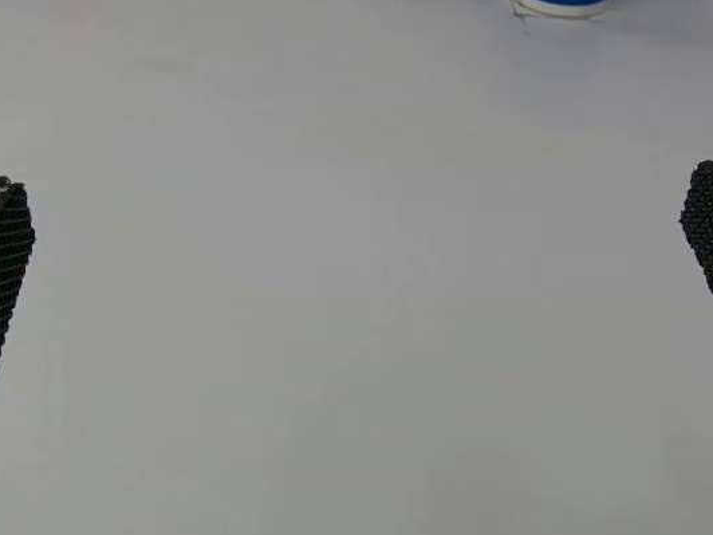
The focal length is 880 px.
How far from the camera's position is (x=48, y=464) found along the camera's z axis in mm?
245

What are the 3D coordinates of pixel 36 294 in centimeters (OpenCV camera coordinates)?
(-11.1, 0.9, 29.6)

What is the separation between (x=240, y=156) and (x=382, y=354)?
125 millimetres

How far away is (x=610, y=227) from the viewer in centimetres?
36.0

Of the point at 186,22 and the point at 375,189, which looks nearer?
the point at 375,189

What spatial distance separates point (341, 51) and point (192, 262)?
181 millimetres

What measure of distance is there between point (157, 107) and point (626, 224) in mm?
210

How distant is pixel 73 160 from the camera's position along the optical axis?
35.6 cm

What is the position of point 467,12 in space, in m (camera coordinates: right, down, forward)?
(0.062, -0.146, 0.502)

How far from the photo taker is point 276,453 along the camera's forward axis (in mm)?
258

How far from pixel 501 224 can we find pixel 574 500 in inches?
5.05

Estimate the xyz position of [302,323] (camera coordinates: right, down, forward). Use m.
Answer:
(-0.019, 0.019, 0.299)

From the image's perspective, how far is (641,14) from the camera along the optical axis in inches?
20.63

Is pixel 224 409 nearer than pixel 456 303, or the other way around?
pixel 224 409

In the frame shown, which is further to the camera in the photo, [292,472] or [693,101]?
[693,101]

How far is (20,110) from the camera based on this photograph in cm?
38.1

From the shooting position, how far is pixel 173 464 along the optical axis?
0.250 m

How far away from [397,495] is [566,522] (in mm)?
47

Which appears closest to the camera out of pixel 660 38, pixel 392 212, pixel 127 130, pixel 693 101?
pixel 392 212

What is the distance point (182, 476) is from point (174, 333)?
5.8 centimetres

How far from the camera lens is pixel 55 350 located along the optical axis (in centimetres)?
27.8

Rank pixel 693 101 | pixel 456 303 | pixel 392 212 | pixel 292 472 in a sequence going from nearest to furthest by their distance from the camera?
pixel 292 472 → pixel 456 303 → pixel 392 212 → pixel 693 101

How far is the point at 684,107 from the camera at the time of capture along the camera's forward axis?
17.32 inches
